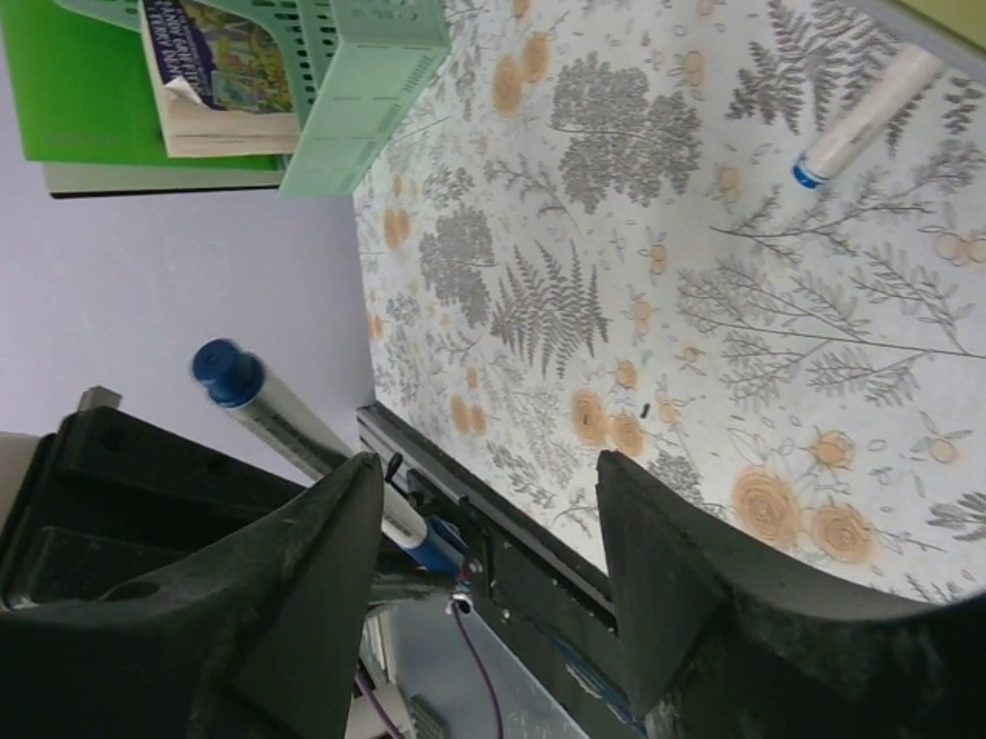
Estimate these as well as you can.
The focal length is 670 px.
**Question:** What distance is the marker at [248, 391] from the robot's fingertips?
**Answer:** Looks like 6.0 cm.

